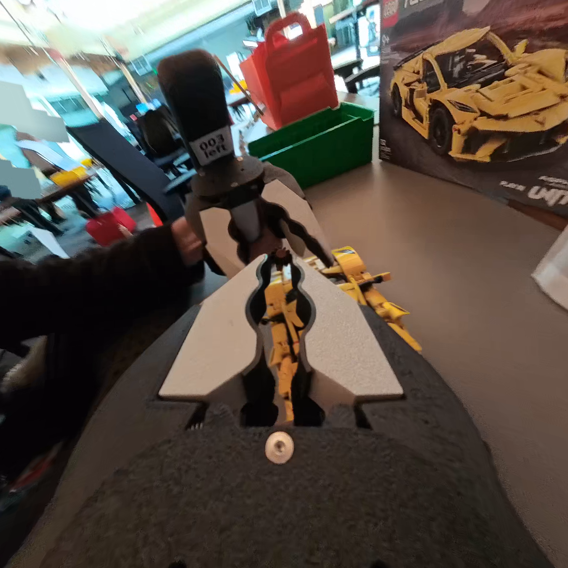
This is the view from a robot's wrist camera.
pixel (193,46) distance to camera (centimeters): 463.2
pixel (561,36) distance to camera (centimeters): 22.8
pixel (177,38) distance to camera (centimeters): 472.7
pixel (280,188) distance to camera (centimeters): 21.4
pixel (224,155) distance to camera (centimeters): 23.8
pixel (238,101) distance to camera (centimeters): 258.4
